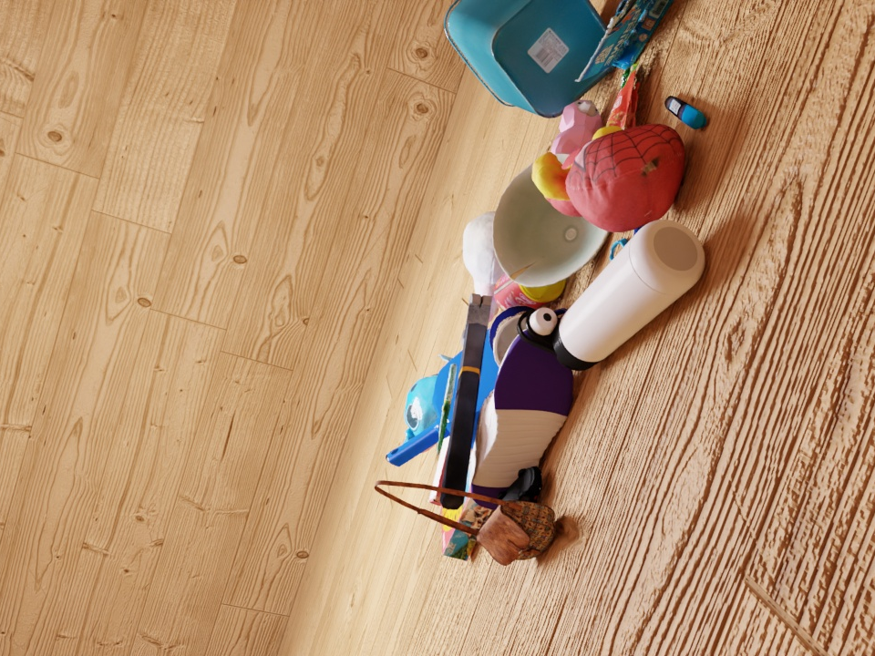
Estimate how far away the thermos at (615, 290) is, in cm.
81.9
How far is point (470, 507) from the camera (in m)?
1.16
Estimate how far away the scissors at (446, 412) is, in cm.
107.2
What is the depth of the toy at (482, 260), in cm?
134.8
